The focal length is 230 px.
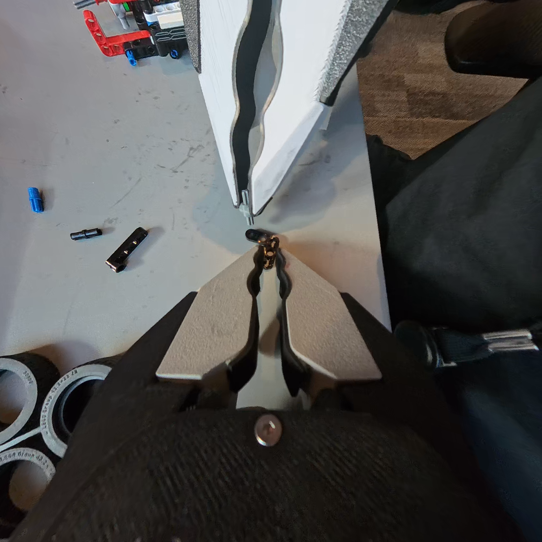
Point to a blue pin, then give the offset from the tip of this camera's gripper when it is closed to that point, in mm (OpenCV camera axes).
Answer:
(35, 199), offset (-151, -31, -6)

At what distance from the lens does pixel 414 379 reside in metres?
0.064

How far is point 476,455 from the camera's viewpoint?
11.0cm

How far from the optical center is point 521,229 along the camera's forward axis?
0.328 ft

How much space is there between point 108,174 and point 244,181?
10.2 cm

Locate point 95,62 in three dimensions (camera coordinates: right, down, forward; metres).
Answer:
(-0.137, -0.162, 0.177)

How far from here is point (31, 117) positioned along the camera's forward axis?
163 mm

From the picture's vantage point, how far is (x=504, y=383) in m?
0.100

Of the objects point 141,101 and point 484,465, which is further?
point 141,101

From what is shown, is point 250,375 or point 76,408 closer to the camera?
point 250,375

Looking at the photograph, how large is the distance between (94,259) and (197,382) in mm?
130

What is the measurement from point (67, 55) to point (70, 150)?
0.280ft

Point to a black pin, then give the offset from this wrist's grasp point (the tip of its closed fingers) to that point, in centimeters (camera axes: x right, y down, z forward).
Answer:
(85, 234), offset (-11.7, -0.8, -0.8)

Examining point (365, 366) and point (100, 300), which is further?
point (100, 300)

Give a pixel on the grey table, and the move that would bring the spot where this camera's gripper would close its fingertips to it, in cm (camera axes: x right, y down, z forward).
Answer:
(88,132), offset (-13.2, -8.5, 1.2)

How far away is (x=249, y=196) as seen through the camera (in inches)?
5.09

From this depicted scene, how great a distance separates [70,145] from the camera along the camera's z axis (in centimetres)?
16.1

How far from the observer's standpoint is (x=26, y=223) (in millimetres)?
147

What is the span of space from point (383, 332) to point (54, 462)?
16.4 cm

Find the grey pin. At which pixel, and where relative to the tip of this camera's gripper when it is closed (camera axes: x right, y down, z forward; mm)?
[246,209], offset (-15, -22, -13)

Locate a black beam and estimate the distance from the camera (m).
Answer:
[127, 249], 0.143 m

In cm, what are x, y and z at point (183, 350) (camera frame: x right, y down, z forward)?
(-2.7, 2.5, 7.1)
